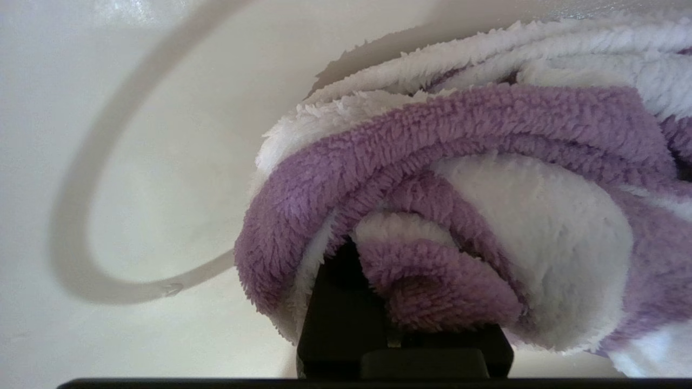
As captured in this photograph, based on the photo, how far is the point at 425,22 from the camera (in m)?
0.10

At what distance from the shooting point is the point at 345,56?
0.11 metres

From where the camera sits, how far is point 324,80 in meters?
0.11
